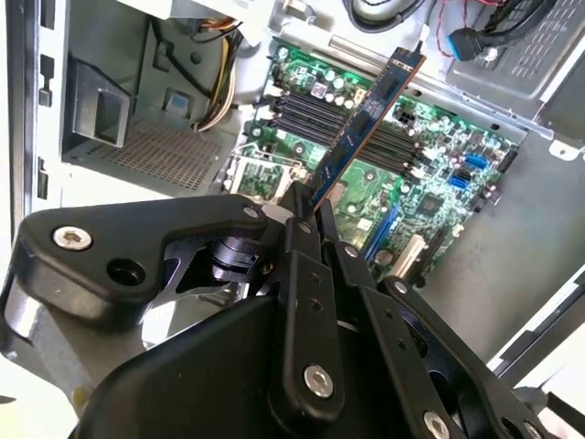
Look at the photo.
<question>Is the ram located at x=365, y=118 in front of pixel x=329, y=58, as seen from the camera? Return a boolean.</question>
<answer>true</answer>
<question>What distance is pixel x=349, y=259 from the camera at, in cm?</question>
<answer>Pixel x=349, y=259 sits about 12.0 cm away.</answer>
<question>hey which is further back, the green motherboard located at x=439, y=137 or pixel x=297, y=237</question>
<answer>The green motherboard located at x=439, y=137 is further away.</answer>
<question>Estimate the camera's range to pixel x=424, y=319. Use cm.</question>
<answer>About 10.5 cm from the camera.</answer>
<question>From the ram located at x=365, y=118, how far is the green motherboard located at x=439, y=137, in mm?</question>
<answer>approx 225 mm</answer>
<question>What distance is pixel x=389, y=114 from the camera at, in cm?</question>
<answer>Maybe 32.8 cm.</answer>
